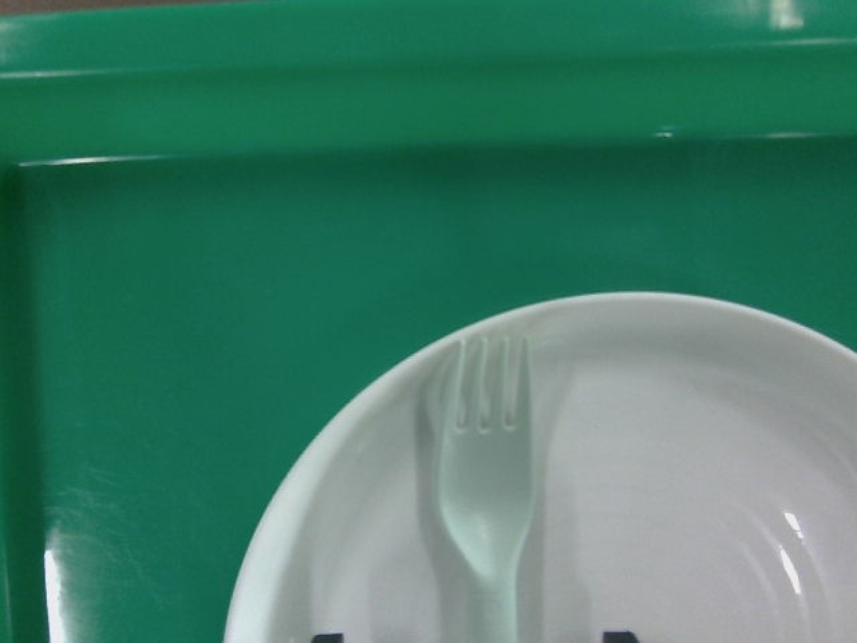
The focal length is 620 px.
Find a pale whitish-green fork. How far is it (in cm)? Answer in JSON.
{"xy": [484, 474], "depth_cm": 15.3}
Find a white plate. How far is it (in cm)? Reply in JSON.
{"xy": [694, 422], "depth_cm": 15.4}
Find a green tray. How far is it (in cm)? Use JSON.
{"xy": [263, 200], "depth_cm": 16.0}
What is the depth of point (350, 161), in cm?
15.9
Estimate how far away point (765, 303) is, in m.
0.158
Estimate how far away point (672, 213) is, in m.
0.158
